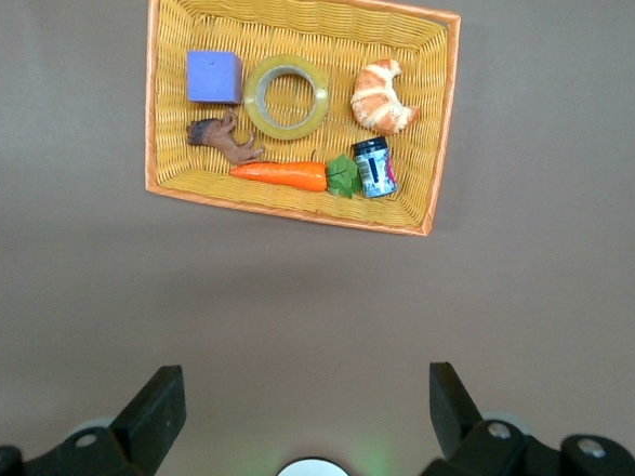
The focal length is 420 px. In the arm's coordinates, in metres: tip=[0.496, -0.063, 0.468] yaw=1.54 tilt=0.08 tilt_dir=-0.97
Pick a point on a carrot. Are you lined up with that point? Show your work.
Carrot: at (305, 175)
Where the gripper would land: (343, 212)
Offset right in the image ≈ -0.054 m
Offset up in the image ≈ 0.049 m
Image right, in the arm's axes = (cos(yaw), sin(yaw)) = (cos(1.54), sin(1.54)) = (0.031, 1.000)
Image up, in the arm's axes = (-sin(yaw), cos(yaw)) = (-1.000, 0.031)
Move = offset right × image right + offset up × image up = -0.054 × (0.031, 1.000) + 0.049 × (-1.000, 0.031) = (-0.051, -0.052) m
Target = tip + move = (0.496, -0.063) + (-0.051, -0.052) = (0.445, -0.115) m
Distance to move = √((-0.051)² + (-0.052)²) = 0.073 m
Lined up (within 0.02 m)? 0.073 ≥ 0.02, so no
